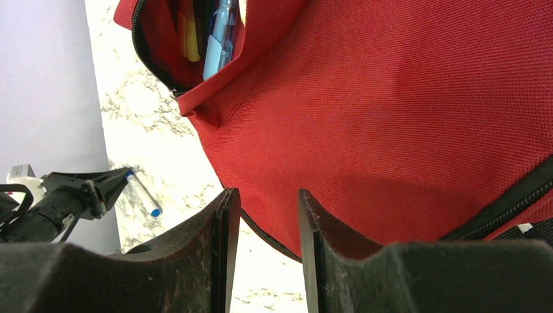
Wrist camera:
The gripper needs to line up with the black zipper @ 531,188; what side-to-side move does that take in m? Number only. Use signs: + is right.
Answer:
0.099
